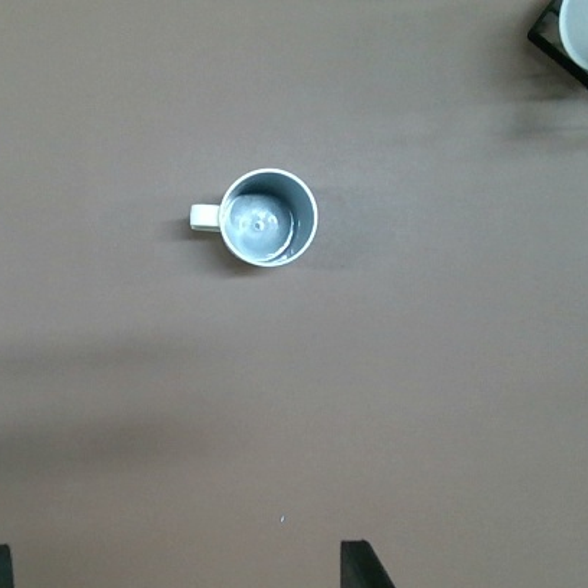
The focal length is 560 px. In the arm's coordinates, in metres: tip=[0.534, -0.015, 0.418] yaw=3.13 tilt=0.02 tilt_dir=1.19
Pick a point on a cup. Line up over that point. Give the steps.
Cup: at (264, 216)
Going straight down, the gripper lands at: (203, 353)
Error right in the image ~ 0.063 m
Error up in the image ~ 0.137 m
Image right, in the arm's axes = (cos(yaw), sin(yaw)) = (cos(3.13), sin(3.13)) = (-1.000, 0.012)
Image up, in the arm's axes = (-sin(yaw), cos(yaw)) = (-0.012, -1.000)
Move = error right * image right + error up * image up = 0.063 * (-1.000, 0.012) + 0.137 * (-0.012, -1.000) = (-0.065, -0.136) m
Target = tip + move = (0.534, -0.015) + (-0.065, -0.136) = (0.469, -0.151) m
Length of the move = sqrt((-0.065)**2 + (-0.136)**2) = 0.151 m
Already lined up (within 0.02 m)? 0.151 >= 0.02, so no
